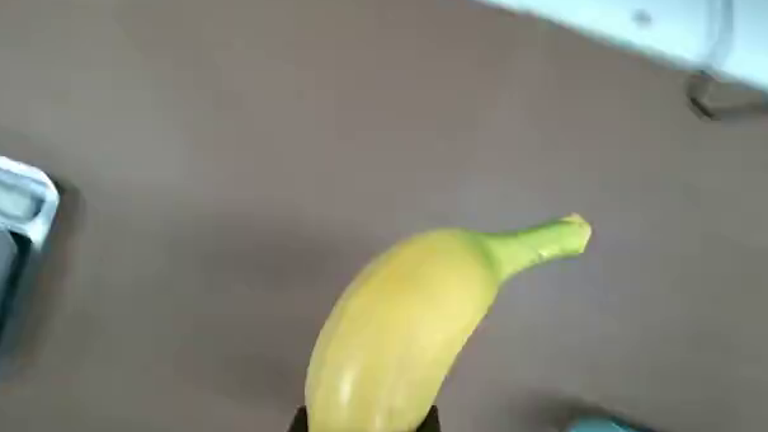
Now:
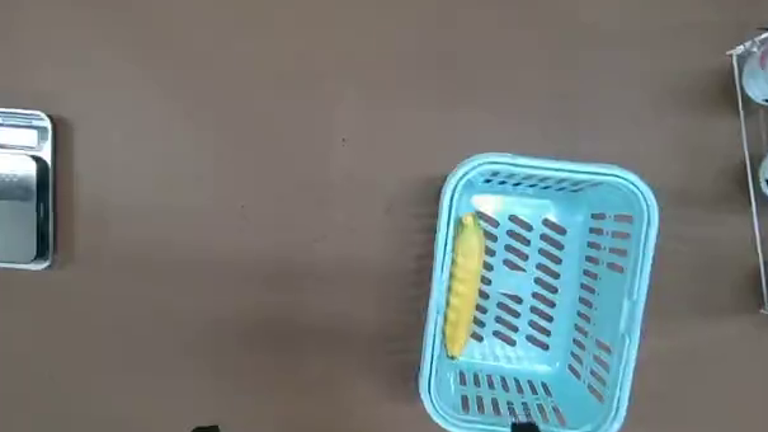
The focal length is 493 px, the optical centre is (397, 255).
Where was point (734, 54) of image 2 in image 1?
out of view
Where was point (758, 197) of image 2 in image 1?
out of view
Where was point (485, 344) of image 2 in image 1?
out of view
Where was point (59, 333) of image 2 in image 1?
out of view
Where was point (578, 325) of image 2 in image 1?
out of view
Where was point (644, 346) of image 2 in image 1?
out of view
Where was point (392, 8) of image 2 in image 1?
[531, 150]
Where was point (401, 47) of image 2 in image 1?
[531, 201]
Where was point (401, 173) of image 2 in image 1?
[492, 356]
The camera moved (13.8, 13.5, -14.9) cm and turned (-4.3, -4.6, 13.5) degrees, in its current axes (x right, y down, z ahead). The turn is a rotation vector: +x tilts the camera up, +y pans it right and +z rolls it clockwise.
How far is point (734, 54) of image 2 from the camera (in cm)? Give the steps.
In image 1: out of view, so can't triangulate
Estimated depth ≈ 56.4 cm
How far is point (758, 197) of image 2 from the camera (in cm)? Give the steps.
In image 1: out of view, so can't triangulate
Estimated depth ≈ 58.0 cm
